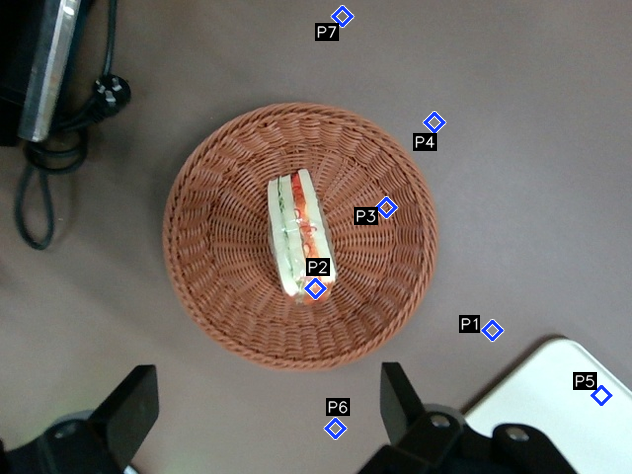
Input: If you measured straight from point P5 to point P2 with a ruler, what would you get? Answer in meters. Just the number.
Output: 0.440
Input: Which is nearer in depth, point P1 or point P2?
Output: point P2
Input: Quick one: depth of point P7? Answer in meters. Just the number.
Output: 0.408
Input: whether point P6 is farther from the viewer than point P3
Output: yes
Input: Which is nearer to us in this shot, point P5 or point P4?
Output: point P4
